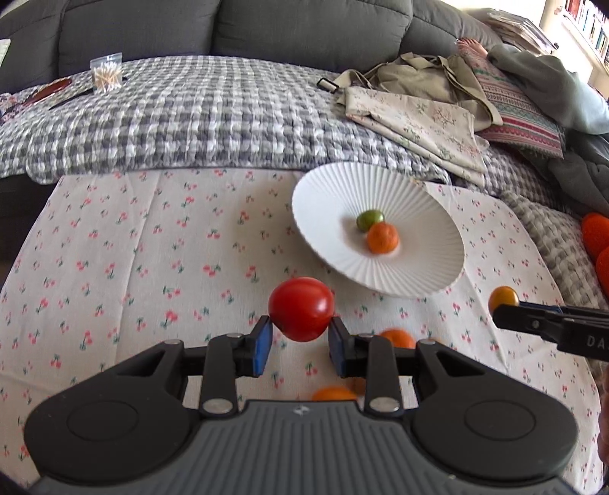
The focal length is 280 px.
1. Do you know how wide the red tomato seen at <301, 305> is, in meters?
Maybe 0.033 meters.
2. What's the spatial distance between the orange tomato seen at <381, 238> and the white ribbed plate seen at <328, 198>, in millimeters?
They're about 84 millimeters apart.
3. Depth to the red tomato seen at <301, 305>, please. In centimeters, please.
13.9 centimeters.
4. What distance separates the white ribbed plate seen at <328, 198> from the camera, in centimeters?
34.3 centimeters from the camera.
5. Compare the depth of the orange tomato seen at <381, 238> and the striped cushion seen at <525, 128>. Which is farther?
The striped cushion.
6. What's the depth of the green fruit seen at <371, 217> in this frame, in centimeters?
It's 32.7 centimeters away.
